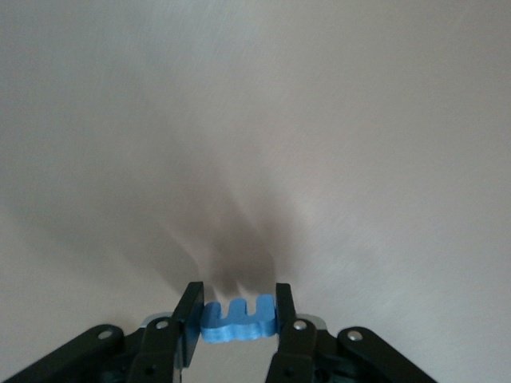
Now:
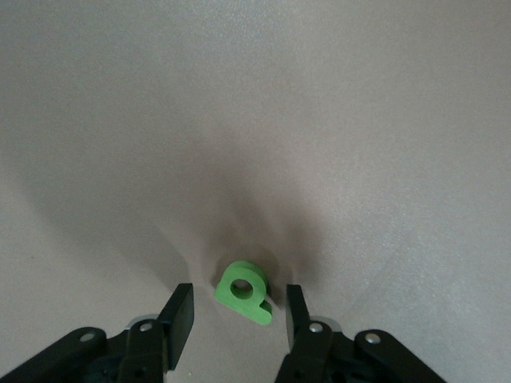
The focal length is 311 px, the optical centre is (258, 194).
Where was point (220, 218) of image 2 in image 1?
[86, 289]
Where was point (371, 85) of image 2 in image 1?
[218, 174]
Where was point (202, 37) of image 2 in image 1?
[63, 126]
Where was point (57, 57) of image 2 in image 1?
out of view
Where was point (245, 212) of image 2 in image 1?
[109, 284]
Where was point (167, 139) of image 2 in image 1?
[31, 216]
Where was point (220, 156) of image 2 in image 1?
[83, 233]
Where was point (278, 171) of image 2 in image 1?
[138, 247]
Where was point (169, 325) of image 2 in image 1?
on the gripper
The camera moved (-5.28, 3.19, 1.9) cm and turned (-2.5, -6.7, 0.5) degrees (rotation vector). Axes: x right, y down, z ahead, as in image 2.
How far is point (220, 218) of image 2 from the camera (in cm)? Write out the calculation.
Match in image 1: (86, 289)
Lens distortion: small
Without the rotation = (86, 289) rotated by (2.5, 6.7, -0.5) degrees = (133, 271)
Parallax in x = 133 - 220 = -87 px
Pixels from centre = 133 - 258 = -125 px
Depth = (focal length * move right - pixels from centre * move ahead) / parallax = (311 * (-5.28) - (-125) * 1.9) / (-87) = (-1642.08 - (-237.5)) / (-87) = -1404.58 / (-87) = 16.1 cm
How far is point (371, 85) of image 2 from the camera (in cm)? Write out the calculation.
Match in image 1: (218, 174)
Lens distortion: small
Without the rotation = (218, 174) rotated by (2.5, 6.7, -0.5) degrees = (254, 161)
Parallax in x = 254 - 371 = -117 px
Pixels from centre = 254 - 258 = -4 px
Depth = (focal length * move right - pixels from centre * move ahead) / parallax = (311 * (-5.28) - (-4) * 1.9) / (-117) = (-1642.08 - (-7.6)) / (-117) = -1634.48 / (-117) = 14.0 cm
